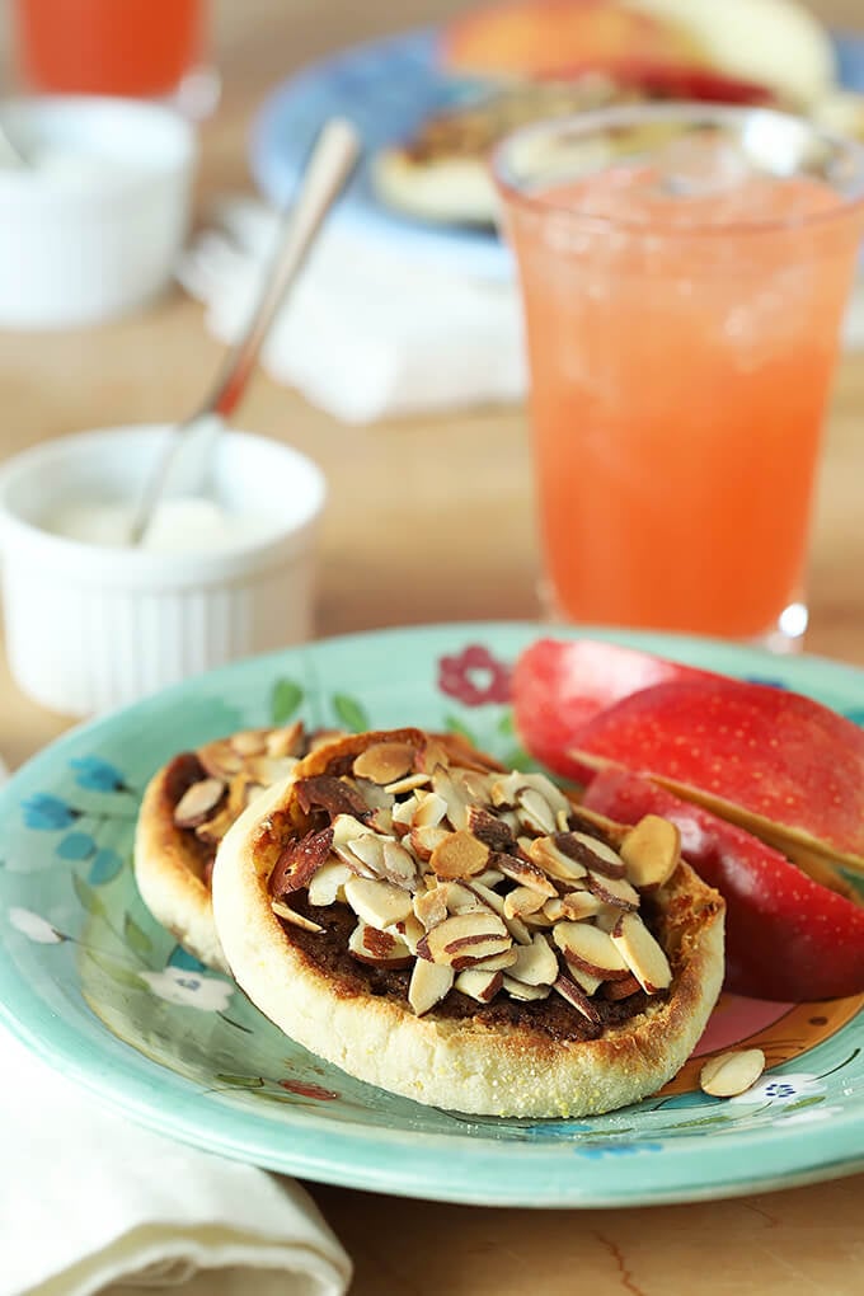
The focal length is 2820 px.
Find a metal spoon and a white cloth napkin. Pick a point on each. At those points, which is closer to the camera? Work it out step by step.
Metal spoon: pixel (272, 297), depth ≈ 73.9 cm
White cloth napkin: pixel (361, 320), depth ≈ 87.3 cm
Compare the depths: 73.9 < 87.3
Closer: metal spoon
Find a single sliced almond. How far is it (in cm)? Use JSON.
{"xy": [465, 938], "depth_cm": 49.7}
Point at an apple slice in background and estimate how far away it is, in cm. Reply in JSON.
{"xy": [580, 691], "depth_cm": 59.8}
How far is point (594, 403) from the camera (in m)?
0.675
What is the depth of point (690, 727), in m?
0.559
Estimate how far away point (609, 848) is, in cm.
53.3
